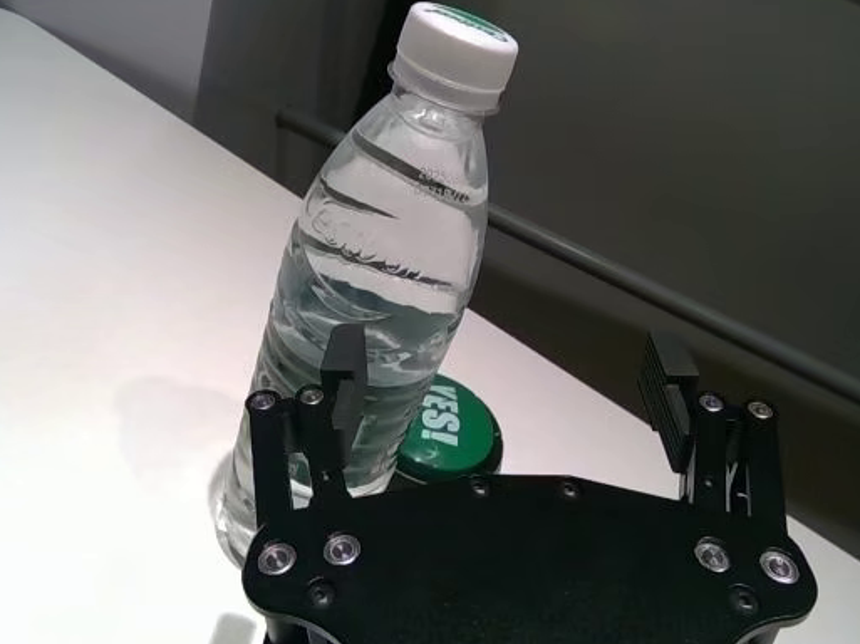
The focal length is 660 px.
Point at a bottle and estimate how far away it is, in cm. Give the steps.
Location: (364, 301)
Edge pixels: (302, 207), (473, 281)
Size in pixels = √((473 − 302)² + (281 − 207)²) = 186 px
Real size ≈ 5.4 cm
Depth = focal length × real size / size in pixels = 660 × 5.4 / 186 = 19.2 cm
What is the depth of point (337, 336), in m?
0.167
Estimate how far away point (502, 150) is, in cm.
91.6
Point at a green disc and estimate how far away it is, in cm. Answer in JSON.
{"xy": [443, 443], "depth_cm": 31.1}
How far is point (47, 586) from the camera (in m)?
0.235
